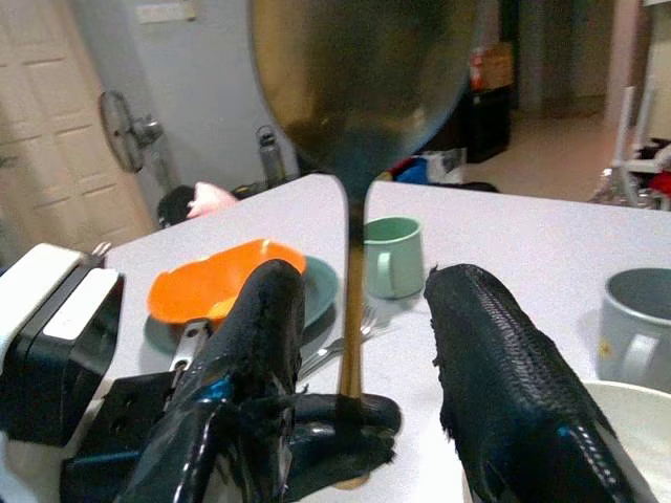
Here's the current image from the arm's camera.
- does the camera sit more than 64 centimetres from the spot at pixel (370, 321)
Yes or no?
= No
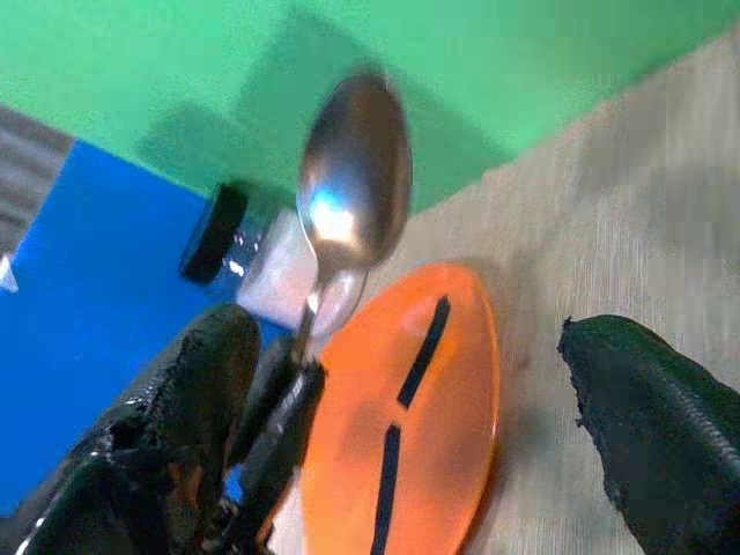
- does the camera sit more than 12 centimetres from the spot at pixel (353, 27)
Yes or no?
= Yes
